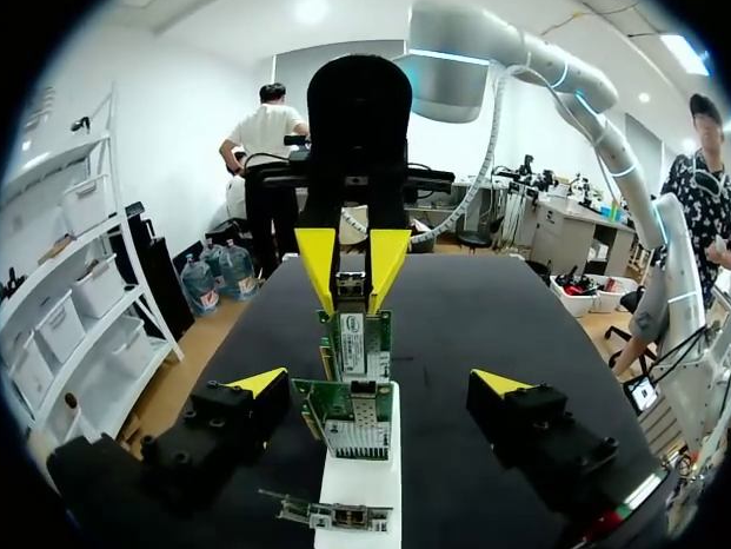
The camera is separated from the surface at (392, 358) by 35cm.
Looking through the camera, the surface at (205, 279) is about 161cm away.
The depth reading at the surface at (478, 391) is 9cm.
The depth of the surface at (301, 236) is 15cm.
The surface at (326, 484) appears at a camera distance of 18cm.
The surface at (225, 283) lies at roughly 181cm from the camera.
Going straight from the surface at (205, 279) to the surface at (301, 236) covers 188cm.
